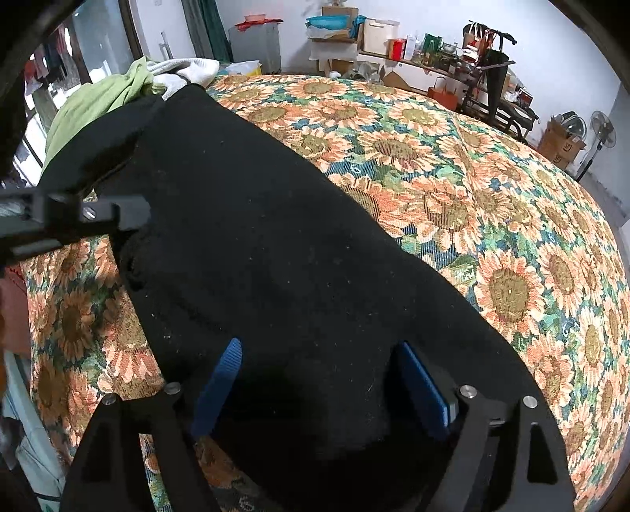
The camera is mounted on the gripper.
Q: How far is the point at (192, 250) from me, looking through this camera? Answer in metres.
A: 0.108 m or so.
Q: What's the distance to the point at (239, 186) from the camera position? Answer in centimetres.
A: Somewhere near 11.7 cm.
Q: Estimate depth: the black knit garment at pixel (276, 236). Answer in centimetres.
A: 10.9 cm, roughly.
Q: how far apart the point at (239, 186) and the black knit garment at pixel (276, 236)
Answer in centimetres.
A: Roughly 3.7 cm.
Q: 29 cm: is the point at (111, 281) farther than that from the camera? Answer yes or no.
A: no
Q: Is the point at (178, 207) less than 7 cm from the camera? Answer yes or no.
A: no
